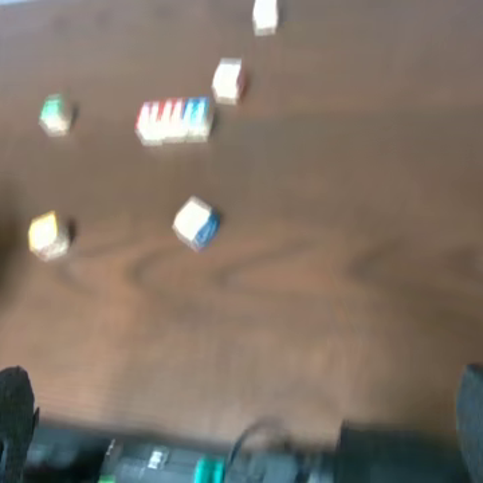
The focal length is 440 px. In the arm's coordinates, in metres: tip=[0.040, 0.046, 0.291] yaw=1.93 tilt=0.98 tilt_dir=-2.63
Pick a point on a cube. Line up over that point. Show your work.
Cube: pixel (195, 223)
Spot straight below the gripper: (321, 468)
Error right in the image ≈ -0.108 m
Error up in the image ≈ 0.227 m
Image right, in the arm's axes = (cos(yaw), sin(yaw)) = (cos(1.93), sin(1.93)) = (-0.352, 0.936)
Image up, in the arm's axes = (-sin(yaw), cos(yaw)) = (-0.936, -0.352)
Move = error right × image right + error up × image up = -0.108 × (-0.352, 0.936) + 0.227 × (-0.936, -0.352) = (-0.174, -0.181) m
Goal = tip + move = (0.040, 0.046) + (-0.174, -0.181) = (-0.134, -0.135) m
Length of the move = √((-0.174)² + (-0.181)²) = 0.251 m
Lined up to begin with (within 0.02 m)? 0.251 ≥ 0.02, so no
